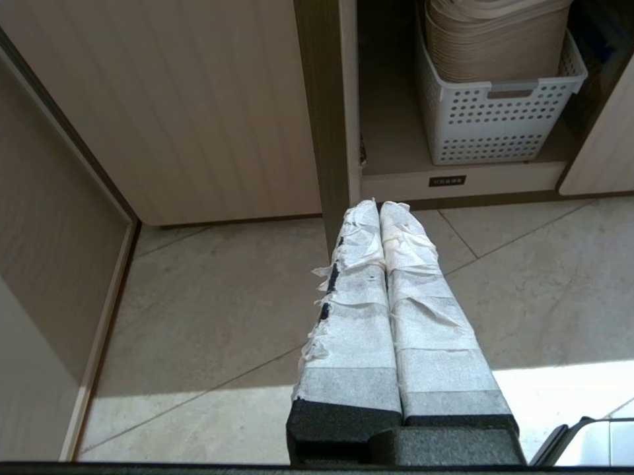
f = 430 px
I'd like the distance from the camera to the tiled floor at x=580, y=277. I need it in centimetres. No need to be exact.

It's roughly 79 cm from the lens.

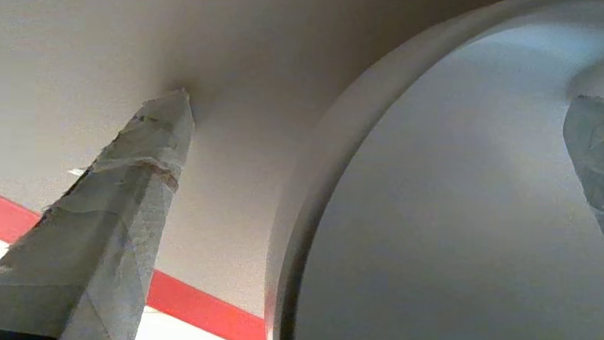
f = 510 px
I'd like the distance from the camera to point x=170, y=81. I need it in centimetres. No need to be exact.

It's roughly 13 cm from the lens.

